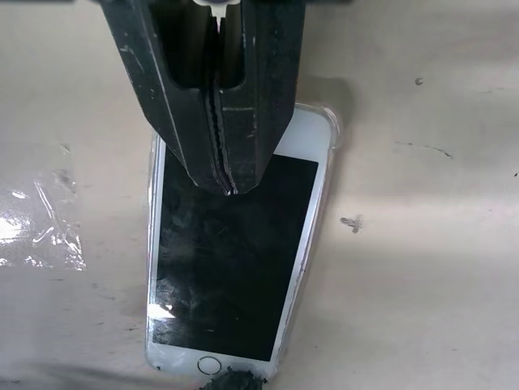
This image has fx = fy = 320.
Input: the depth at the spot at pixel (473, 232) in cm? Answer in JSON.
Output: {"answer_cm": 11.6}
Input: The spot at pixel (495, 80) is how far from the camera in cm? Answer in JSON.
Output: {"answer_cm": 9.7}
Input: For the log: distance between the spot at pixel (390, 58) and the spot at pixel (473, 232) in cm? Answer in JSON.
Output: {"answer_cm": 7.1}
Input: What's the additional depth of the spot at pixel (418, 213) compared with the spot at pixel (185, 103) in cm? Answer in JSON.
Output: {"answer_cm": 5.3}
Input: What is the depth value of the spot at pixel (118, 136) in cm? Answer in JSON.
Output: {"answer_cm": 10.9}
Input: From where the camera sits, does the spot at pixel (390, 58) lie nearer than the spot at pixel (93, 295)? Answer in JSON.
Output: {"answer": true}
